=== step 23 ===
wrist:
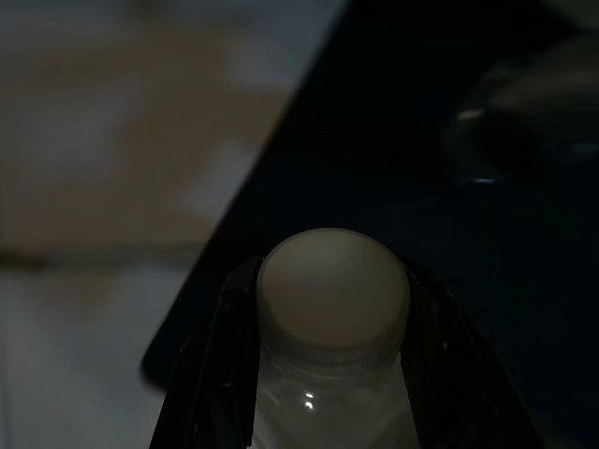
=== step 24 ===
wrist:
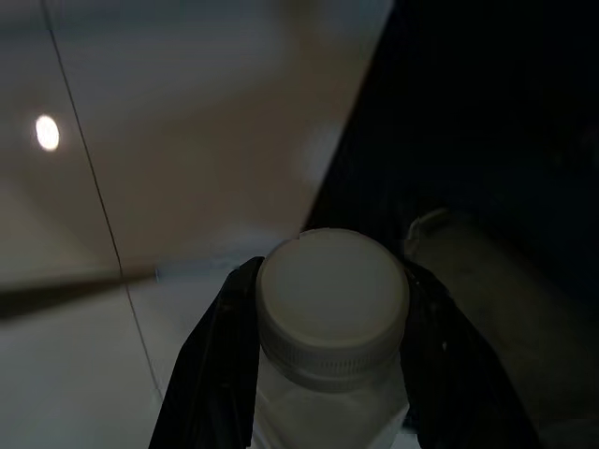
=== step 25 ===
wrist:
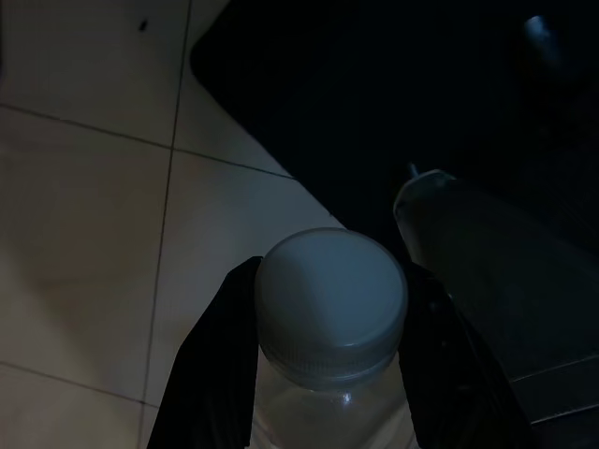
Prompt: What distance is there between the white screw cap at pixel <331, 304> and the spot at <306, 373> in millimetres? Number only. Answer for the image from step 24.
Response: 16

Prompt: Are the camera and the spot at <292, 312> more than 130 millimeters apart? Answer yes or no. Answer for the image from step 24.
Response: No.

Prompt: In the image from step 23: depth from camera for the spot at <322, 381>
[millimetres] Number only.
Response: 82

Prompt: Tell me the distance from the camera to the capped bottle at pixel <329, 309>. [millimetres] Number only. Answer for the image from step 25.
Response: 80

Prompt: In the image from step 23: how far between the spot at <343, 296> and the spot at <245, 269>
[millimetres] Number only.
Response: 24

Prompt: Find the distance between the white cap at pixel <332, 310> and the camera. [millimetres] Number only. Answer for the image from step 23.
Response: 81

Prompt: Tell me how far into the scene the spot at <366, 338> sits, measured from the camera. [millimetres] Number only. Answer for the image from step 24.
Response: 78

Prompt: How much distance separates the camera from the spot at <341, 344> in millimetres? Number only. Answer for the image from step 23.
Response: 76

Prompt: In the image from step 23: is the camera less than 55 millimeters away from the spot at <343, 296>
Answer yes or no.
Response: No.

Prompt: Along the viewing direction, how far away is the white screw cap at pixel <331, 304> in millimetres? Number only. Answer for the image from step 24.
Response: 83

